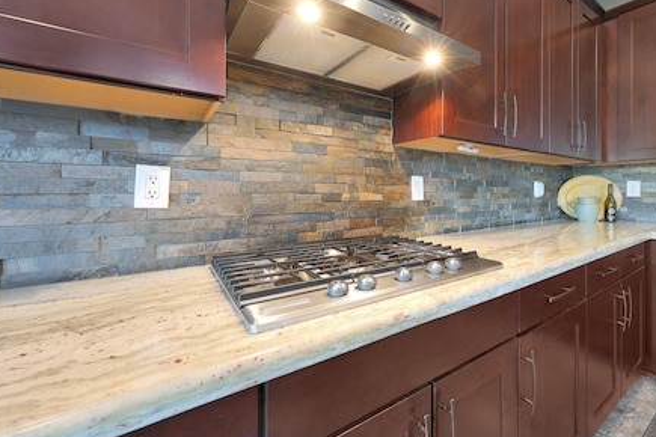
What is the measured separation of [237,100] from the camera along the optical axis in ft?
3.58

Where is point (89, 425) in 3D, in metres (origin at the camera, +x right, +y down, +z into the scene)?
(-0.25, 0.22, 0.42)

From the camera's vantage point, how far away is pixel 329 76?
1.20 m

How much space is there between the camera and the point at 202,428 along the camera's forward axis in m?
0.51

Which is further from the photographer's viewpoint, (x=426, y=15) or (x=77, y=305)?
(x=426, y=15)

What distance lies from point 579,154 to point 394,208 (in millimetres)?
1258

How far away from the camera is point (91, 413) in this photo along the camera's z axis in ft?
1.39

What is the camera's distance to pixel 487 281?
2.60 ft

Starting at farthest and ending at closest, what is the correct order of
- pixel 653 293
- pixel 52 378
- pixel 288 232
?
pixel 653 293, pixel 288 232, pixel 52 378

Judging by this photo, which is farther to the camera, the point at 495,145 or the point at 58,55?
the point at 495,145

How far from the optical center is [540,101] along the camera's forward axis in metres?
1.47

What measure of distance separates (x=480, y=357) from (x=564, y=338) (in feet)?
1.71

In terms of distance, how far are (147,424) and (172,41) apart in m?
0.68

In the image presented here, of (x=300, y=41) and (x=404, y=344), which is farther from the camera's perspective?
(x=300, y=41)

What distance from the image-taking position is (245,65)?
43.0 inches

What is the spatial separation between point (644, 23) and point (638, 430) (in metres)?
2.26

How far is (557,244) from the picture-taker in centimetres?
127

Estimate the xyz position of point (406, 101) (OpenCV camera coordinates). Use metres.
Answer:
(0.34, -0.50, 1.31)

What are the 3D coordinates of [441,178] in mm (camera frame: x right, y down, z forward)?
(592, -210, 1585)

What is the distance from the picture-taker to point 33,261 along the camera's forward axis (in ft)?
3.00

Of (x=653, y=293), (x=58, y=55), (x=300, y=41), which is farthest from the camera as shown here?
(x=653, y=293)

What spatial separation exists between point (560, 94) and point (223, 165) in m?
1.73

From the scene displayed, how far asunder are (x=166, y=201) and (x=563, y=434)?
5.10 feet
